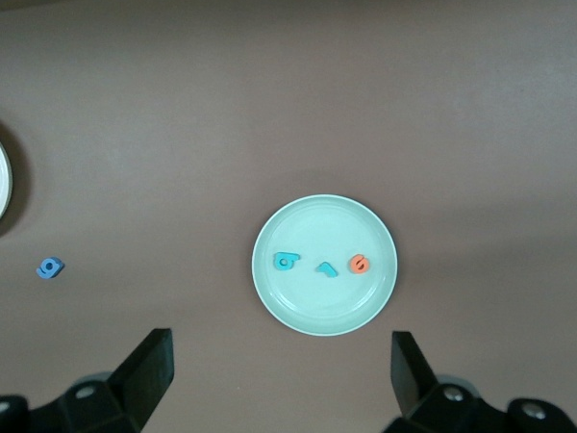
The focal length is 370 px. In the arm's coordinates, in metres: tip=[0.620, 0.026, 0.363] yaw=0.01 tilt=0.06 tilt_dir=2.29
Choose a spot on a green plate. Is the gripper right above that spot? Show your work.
Green plate: at (324, 223)
Spot straight below the gripper: (310, 227)
Gap right in the image ≈ 0.020 m
Gap up in the image ≈ 0.006 m
Image right, in the arm's axes = (cos(yaw), sin(yaw)) = (cos(0.01), sin(0.01)) = (1.000, 0.010)
Image up, in the arm's axes = (-sin(yaw), cos(yaw)) = (-0.010, 1.000)
Move = gap right × image right + gap up × image up = 0.020 × (1.000, 0.010) + 0.006 × (-0.010, 1.000) = (0.020, 0.006) m
New position = tip + move = (0.620, 0.026) + (0.020, 0.006) = (0.640, 0.032) m
Distance to move = √(0.020² + 0.006²) = 0.021 m
Lined up (within 0.02 m)? 0.021 ≥ 0.02, so no
